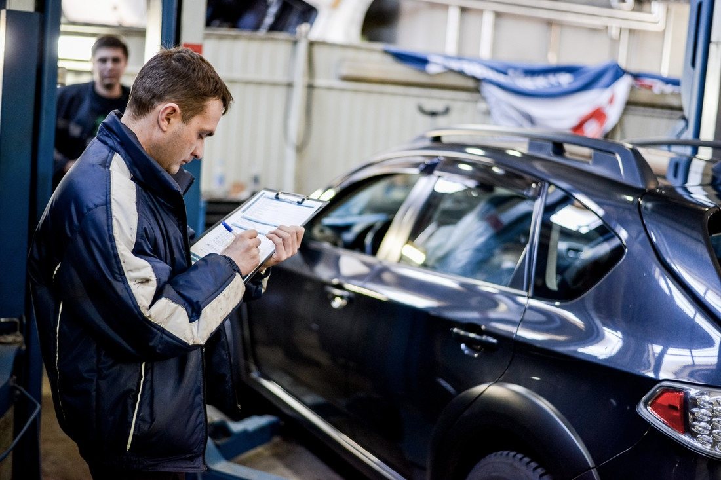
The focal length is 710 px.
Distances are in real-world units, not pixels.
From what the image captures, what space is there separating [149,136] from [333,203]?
1830 millimetres

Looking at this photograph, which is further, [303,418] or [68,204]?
[303,418]

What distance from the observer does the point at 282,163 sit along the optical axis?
379 inches

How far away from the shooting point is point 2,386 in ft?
8.14

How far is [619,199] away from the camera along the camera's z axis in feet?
7.23

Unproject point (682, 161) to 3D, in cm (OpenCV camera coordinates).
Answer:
(118, -29, 261)

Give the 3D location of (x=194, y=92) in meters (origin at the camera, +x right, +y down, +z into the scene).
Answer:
(-0.38, -0.34, 1.62)

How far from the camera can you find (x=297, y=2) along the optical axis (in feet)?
34.9

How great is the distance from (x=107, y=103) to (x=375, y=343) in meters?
2.54

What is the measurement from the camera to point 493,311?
234 cm

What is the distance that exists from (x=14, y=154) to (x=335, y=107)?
7236 millimetres

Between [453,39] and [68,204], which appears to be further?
[453,39]

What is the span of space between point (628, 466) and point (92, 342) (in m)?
1.38

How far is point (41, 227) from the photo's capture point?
164cm

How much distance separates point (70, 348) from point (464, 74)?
880 centimetres

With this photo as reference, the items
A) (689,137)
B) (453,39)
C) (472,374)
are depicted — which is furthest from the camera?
(453,39)

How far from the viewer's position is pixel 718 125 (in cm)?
405

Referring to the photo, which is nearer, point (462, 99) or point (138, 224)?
point (138, 224)

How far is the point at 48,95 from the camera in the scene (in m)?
2.59

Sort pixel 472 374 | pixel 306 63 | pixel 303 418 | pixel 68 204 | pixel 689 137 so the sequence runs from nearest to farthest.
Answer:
pixel 68 204 → pixel 472 374 → pixel 303 418 → pixel 689 137 → pixel 306 63

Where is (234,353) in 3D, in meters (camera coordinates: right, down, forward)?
(-0.66, 0.59, 3.71)

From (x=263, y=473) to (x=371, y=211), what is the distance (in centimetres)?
311

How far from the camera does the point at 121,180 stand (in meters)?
1.57
